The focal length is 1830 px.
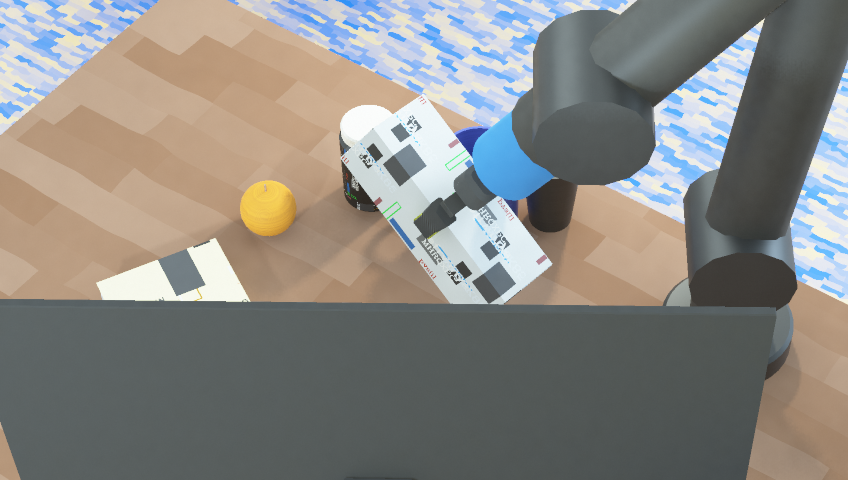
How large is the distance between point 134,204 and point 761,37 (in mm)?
793

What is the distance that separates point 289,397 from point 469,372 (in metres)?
0.14

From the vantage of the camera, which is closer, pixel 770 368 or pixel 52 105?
pixel 770 368

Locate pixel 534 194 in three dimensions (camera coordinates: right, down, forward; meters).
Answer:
(0.119, -0.049, 1.976)

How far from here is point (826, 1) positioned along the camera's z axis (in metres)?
1.51

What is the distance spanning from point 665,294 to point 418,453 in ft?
1.89

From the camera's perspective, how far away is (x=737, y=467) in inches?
57.40

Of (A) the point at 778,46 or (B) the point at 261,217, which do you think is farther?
(B) the point at 261,217

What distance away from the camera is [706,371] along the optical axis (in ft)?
4.47

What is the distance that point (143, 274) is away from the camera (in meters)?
1.96

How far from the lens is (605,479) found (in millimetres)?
1478

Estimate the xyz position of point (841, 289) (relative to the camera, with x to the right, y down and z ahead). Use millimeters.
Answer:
(709, 84, 3113)

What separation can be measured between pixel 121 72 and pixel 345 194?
35.2 centimetres

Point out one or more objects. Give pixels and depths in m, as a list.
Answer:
- box (426, 173): 1.748 m

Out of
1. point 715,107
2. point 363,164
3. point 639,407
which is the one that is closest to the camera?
point 639,407

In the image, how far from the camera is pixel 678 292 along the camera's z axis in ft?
6.29

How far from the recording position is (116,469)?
1494 mm

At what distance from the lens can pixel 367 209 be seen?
80.31 inches
